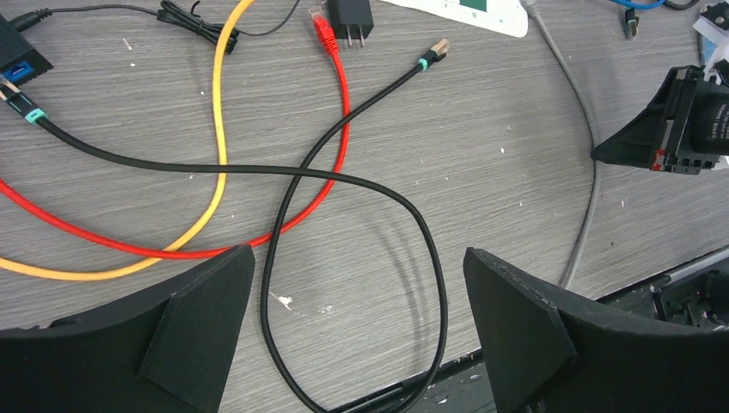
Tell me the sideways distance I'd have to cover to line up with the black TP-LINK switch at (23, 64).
From here, 9.3 inches to the left.
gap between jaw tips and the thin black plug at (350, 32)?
Approximately 10.8 inches.
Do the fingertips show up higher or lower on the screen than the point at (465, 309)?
In the photo, the fingertips appear higher than the point at (465, 309).
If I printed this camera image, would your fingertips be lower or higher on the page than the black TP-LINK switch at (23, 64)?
The fingertips are lower in the camera image.
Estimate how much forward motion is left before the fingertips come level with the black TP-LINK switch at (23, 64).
Roughly 6.4 inches ahead of the tips.
